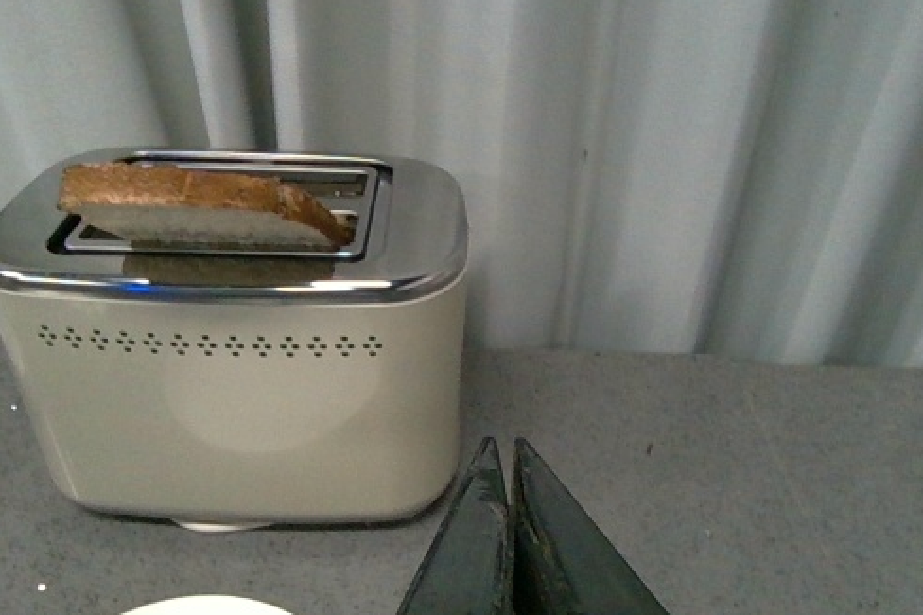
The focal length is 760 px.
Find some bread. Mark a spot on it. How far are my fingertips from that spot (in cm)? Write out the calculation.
Where the fingertips would meet: pixel (482, 458), depth: about 10.0 cm
Bread: pixel (159, 205), depth: about 29.3 cm
Forward = object depth - fingertip depth = 29.3 - 10.0 = 19.3 cm
Right of the fingertips: about -11.0 cm
Down from the fingertips: about -5.5 cm
Total distance = sqrt(forward^2 + right^2 + down^2) = sqrt(19.3^2 + (-11.0)^2 + (-5.5)^2) = 22.9 cm
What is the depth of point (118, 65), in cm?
49.7
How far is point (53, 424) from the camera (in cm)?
40.5
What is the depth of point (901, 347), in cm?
61.7
